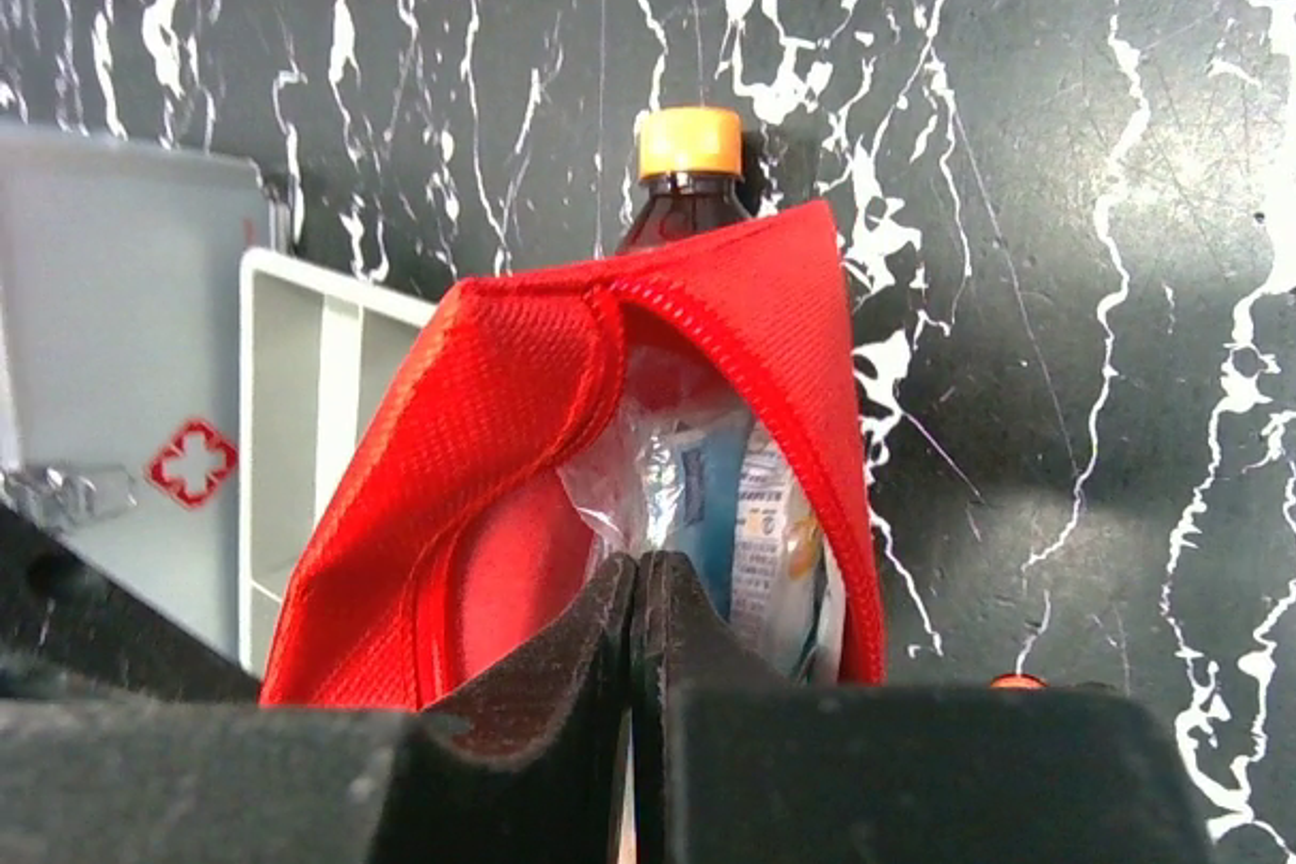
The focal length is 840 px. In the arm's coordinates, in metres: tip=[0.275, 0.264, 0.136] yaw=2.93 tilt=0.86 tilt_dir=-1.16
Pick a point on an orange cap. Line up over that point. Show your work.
Orange cap: pixel (686, 139)
Where the gripper would land: (874, 458)
Gap right in the image ≈ -0.044 m
Gap up in the image ≈ 0.088 m
Image right, in the arm's axes = (cos(yaw), sin(yaw)) = (cos(2.93), sin(2.93)) = (-0.978, 0.210)
Image up, in the arm's axes = (-sin(yaw), cos(yaw)) = (-0.210, -0.978)
Move = gap right × image right + gap up × image up = -0.044 × (-0.978, 0.210) + 0.088 × (-0.210, -0.978) = (0.025, -0.095) m
Goal = tip + move = (0.275, 0.264) + (0.025, -0.095) = (0.300, 0.169) m
Distance to move = √(0.025² + (-0.095)²) = 0.098 m
Lined up already (within 0.02 m)? 0.098 ≥ 0.02, so no
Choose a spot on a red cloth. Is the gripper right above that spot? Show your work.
Red cloth: pixel (449, 549)
Where the gripper would land: (874, 458)
Gap right in the image ≈ -0.011 m
Gap up in the image ≈ 0.011 m (as if seen from straight overhead; perspective puts the point's pixel below the landing spot)
Image right, in the arm's axes = (cos(yaw), sin(yaw)) = (cos(2.93), sin(2.93)) = (-0.978, 0.210)
Image up, in the arm's axes = (-sin(yaw), cos(yaw)) = (-0.210, -0.978)
Move = gap right × image right + gap up × image up = -0.011 × (-0.978, 0.210) + 0.011 × (-0.210, -0.978) = (0.008, -0.013) m
Goal = tip + move = (0.275, 0.264) + (0.008, -0.013) = (0.283, 0.251) m
Distance to move = √(0.008² + (-0.013)²) = 0.015 m
Lined up (within 0.02 m)? 0.015 < 0.02, so yes
